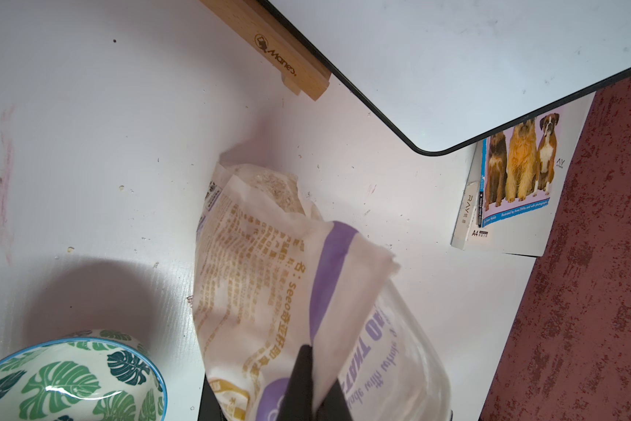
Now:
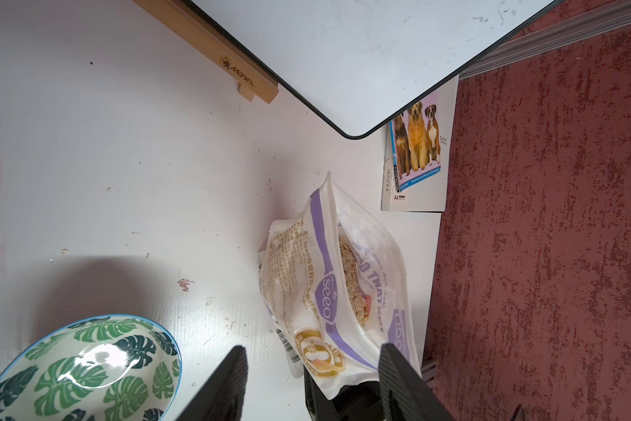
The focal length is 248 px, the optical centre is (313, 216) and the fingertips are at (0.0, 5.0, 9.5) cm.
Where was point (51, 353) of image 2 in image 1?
[41, 358]
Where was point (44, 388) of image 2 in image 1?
[33, 390]
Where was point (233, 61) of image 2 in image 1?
[271, 43]
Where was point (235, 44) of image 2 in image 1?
[287, 28]
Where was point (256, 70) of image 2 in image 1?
[302, 56]
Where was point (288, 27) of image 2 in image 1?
out of view
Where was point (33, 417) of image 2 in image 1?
[16, 420]
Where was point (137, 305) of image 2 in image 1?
[140, 316]
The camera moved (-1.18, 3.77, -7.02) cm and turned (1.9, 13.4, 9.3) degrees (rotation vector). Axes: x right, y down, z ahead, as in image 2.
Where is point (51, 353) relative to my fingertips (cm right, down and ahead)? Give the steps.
In image 1: (41, 358)
Lens distortion: small
Corrected for the turn = (41, 358) rotated by (-1.9, -13.4, -9.3) degrees = (-102, 492)
Shift in x = -102 - 51 = -153 px
Pixels from centre = -102 - 313 = -415 px
Depth = (focal length * move right - pixels from centre * move ahead) / shift = (248 * (-1.18) - (-415) * (-7.02)) / (-153) = (-292.64 - 2913.3) / (-153) = -3205.94 / (-153) = 21.0 cm
Right of the camera ~ -22.2 cm
Down from the camera ~ 11.0 cm
Offset = (right, down, depth) - fingertips = (-22.2, 11.0, 21.0) - (0.0, 5.0, 9.5) = (-22.2, 6.0, 11.5) cm
Would the fingertips close on that exact spot? no
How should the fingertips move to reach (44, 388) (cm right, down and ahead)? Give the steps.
In image 1: (33, 390)
Lens distortion: small
Corrected for the turn = (33, 390) rotated by (-1.9, -13.4, -9.3) degrees = (-111, 542)
Shift in x = -111 - 44 = -155 px
Pixels from centre = -111 - 313 = -424 px
Depth = (focal length * move right - pixels from centre * move ahead) / shift = (248 * (-1.18) - (-424) * (-7.02)) / (-155) = (-292.64 - 2976.48) / (-155) = -3269.12 / (-155) = 21.1 cm
Right of the camera ~ -23.0 cm
Down from the camera ~ 13.8 cm
Offset = (right, down, depth) - fingertips = (-23.0, 13.8, 21.1) - (0.0, 5.0, 9.5) = (-23.0, 8.8, 11.6) cm
Would the fingertips close on that exact spot? no
